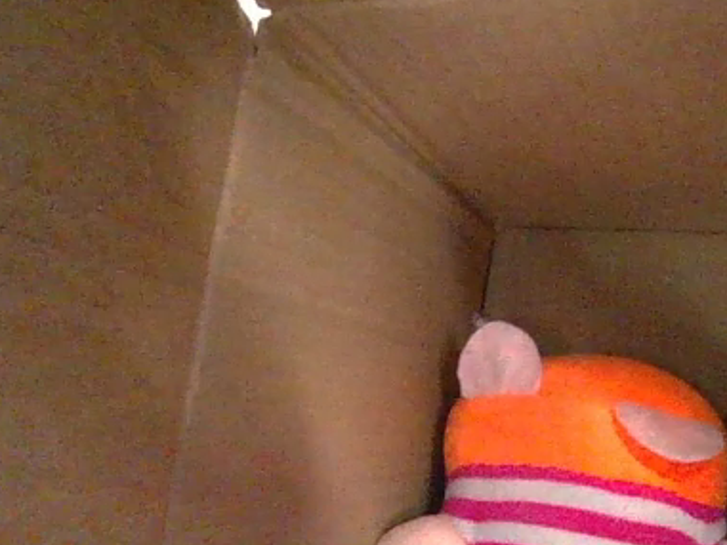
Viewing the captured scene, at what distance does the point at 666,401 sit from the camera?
173 mm

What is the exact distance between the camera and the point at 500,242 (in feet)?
0.783

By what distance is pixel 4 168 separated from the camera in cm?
10.2

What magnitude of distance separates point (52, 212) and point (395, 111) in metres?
0.086

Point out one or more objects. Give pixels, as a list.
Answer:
- box (311,338)
- plush toy (590,481)

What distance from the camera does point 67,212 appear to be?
0.363 ft

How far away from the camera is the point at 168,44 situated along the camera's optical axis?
0.124 metres

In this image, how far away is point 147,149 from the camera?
12.3 centimetres

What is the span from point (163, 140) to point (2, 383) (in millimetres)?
45

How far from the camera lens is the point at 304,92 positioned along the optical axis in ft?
0.511

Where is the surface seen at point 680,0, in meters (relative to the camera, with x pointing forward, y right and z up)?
(0.117, 0.050, 0.043)

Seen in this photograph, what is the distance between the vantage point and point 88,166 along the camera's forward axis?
113 millimetres

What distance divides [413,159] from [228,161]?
0.219 ft

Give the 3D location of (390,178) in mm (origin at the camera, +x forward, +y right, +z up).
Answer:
(187, 7, 23)
